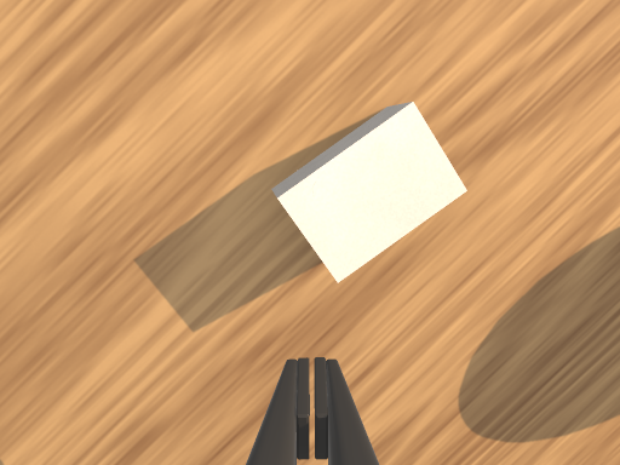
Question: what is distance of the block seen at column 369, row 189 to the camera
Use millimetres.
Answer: 137 mm.

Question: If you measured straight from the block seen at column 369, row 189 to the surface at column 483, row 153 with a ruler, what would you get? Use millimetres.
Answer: 51 mm.

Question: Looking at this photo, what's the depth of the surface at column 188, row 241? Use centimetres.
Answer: 15.6 cm.

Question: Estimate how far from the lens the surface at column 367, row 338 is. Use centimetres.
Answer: 17.1 cm.

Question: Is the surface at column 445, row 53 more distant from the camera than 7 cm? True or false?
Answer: True.

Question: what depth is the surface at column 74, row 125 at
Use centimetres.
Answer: 14.6 cm.

